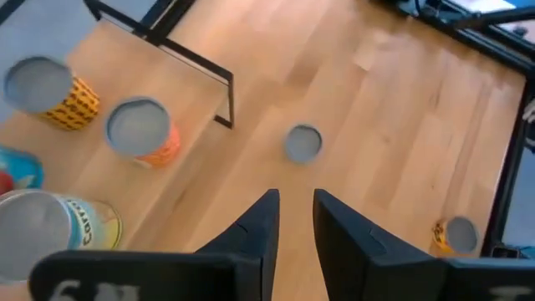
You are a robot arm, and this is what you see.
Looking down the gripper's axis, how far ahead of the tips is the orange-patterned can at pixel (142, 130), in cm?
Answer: 16.7 cm
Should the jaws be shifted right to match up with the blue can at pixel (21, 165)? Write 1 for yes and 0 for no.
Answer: 0
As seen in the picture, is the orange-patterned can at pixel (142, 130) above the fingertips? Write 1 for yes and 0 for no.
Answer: 1
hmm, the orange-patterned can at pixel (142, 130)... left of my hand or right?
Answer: Left
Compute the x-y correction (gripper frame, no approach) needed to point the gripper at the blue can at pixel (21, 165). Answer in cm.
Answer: Left 26.2 cm, down 4.9 cm
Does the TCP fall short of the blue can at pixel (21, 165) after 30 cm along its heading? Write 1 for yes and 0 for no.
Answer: 0
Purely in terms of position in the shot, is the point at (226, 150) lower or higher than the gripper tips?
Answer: Higher
